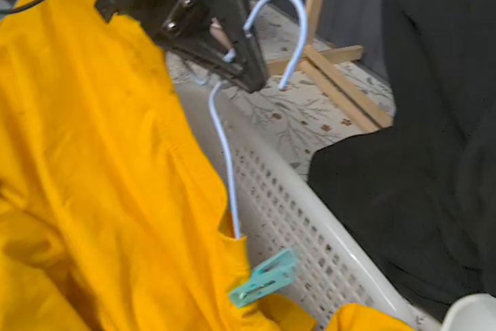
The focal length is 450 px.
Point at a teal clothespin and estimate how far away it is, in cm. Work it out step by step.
Position in the image: (273, 275)
Endpoints: (231, 300), (297, 259)
Span in the image = sqrt((297 - 231)^2 + (300 - 259)^2) = 78 px
Actual span ≈ 5.5 cm
Distance from the camera = focal length * actual span / span in the image = 450 * 5.5 / 78 = 31.7 cm
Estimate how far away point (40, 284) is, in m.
0.30
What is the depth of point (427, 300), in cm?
45.9
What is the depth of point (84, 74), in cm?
36.7
